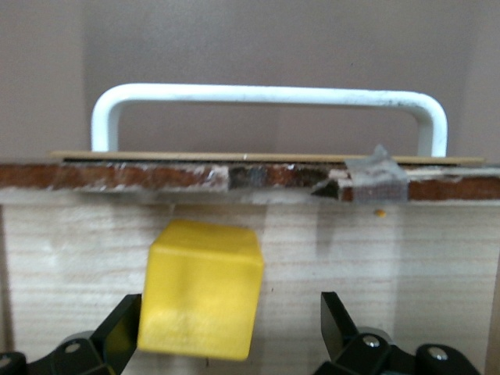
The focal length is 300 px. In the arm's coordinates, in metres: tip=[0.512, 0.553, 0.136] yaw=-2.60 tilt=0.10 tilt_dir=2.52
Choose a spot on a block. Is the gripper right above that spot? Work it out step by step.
Block: pixel (201, 288)
Where the gripper would land: (232, 298)
Error right in the picture ≈ -0.012 m
Error up in the picture ≈ 0.024 m
Picture right, in the arm's axes = (cos(yaw), sin(yaw)) = (cos(-2.60), sin(-2.60)) = (-0.857, -0.516)
Picture up, in the arm's axes = (-sin(yaw), cos(yaw)) = (0.516, -0.857)
Move = error right · picture right + error up · picture up = -0.012 · (-0.857, -0.516) + 0.024 · (0.516, -0.857) = (0.023, -0.014) m
New position = tip + move = (0.512, 0.553) + (0.023, -0.014) = (0.535, 0.539) m
Distance to move = √(0.023² + (-0.014)²) = 0.027 m
Lined up (within 0.02 m)? 0.027 ≥ 0.02, so no
